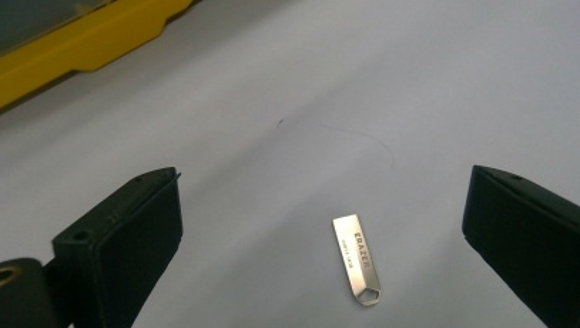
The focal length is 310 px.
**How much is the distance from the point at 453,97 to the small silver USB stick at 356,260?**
10.9 cm

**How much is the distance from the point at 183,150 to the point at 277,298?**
9.0 cm

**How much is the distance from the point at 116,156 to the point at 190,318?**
9.4 cm

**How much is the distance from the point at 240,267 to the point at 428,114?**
12.7 cm

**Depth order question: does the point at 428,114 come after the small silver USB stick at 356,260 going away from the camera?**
Yes

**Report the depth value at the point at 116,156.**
16.7 cm

